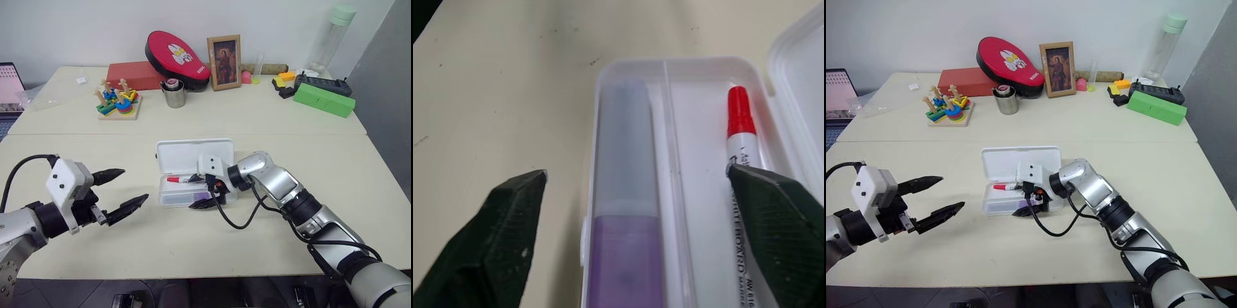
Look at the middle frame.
Please determine how far apart the lilac marker @ <625, 277> and point <571, 174> are. approx. 5.8 centimeters
Please determine how far apart point <686, 81> and point <706, 196> are. approx. 7.3 centimeters
Please determine how far apart point <539, 194> and point <675, 250> are. approx. 6.5 centimeters
